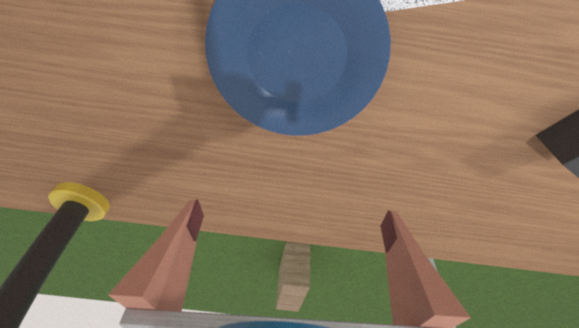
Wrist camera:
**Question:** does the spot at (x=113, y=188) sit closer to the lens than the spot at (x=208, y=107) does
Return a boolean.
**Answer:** False

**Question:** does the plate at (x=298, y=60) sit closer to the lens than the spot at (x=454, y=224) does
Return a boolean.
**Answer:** True

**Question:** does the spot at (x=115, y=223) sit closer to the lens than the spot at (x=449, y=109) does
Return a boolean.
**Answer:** False

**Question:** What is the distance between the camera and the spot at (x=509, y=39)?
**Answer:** 26.4 cm.

